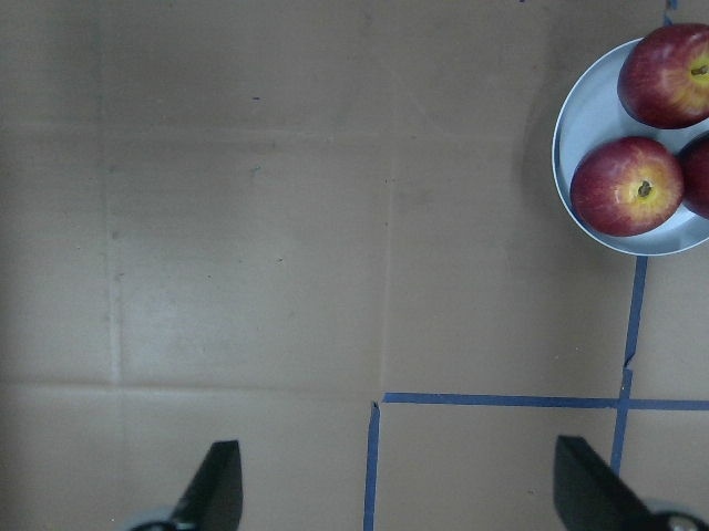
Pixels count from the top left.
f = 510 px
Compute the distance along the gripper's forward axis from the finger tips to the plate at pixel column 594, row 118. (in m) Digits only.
0.299
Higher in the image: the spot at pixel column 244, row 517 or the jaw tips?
the jaw tips
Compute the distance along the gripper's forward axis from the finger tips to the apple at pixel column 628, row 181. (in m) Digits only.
0.240
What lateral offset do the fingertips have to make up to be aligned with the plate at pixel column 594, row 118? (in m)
right by 0.193
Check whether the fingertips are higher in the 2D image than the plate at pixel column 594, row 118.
no
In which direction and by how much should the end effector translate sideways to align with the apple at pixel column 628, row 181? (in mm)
right by 195
